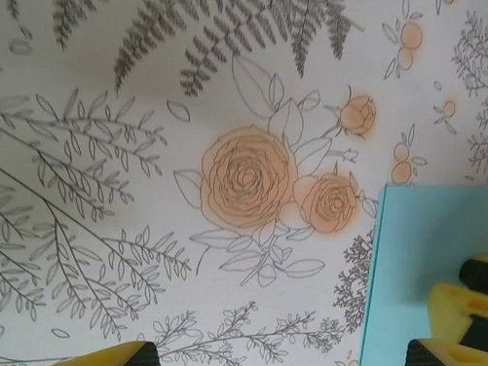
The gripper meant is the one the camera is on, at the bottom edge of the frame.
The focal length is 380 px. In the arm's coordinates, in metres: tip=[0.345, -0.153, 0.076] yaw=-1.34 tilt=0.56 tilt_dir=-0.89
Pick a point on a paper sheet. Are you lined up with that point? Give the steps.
Paper sheet: pixel (240, 119)
Spot straight below the gripper: (202, 278)
Offset right in the picture: about 0.017 m
Offset up in the picture: about 0.060 m
Picture right, in the arm's axes = (cos(yaw), sin(yaw)) = (cos(-1.34), sin(-1.34)) = (0.229, -0.973)
Picture up, in the arm's axes = (-sin(yaw), cos(yaw)) = (0.973, 0.229)
Move = offset right * picture right + offset up * picture up = 0.017 * (0.229, -0.973) + 0.060 * (0.973, 0.229) = (0.062, -0.003) m
Goal = tip + move = (0.345, -0.153) + (0.062, -0.003) = (0.407, -0.156) m
Distance to move = sqrt(0.062^2 + (-0.003)^2) = 0.062 m
Lined up (within 0.02 m)? 0.062 >= 0.02, so no
